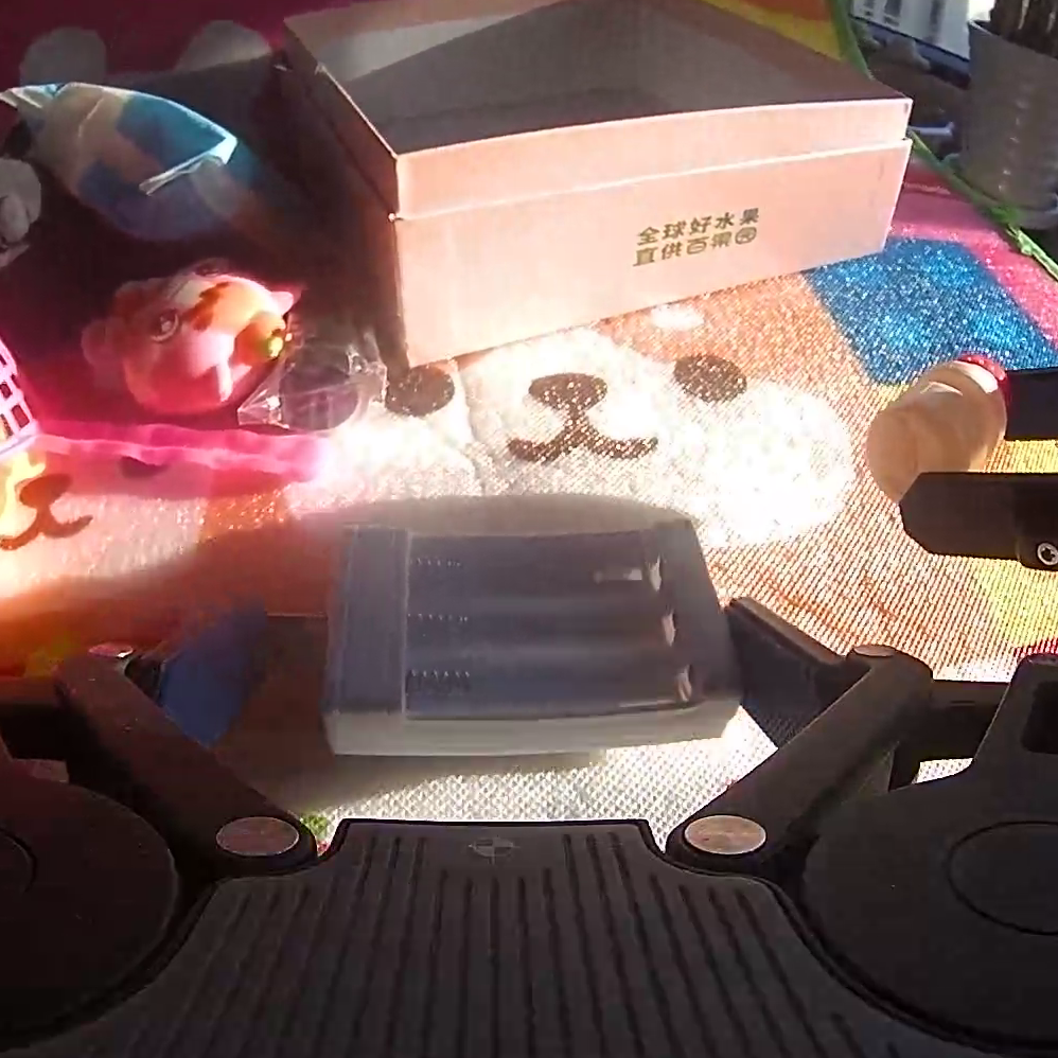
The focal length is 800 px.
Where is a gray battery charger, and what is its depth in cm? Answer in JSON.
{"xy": [526, 633], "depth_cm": 13.2}
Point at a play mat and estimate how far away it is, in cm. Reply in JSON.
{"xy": [754, 447], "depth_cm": 20.7}
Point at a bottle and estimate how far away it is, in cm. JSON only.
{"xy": [939, 421], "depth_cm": 15.0}
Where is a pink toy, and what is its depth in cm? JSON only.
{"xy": [192, 341], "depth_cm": 19.3}
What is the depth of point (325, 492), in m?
0.20
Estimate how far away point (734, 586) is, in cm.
17.2
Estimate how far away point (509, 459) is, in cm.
20.4
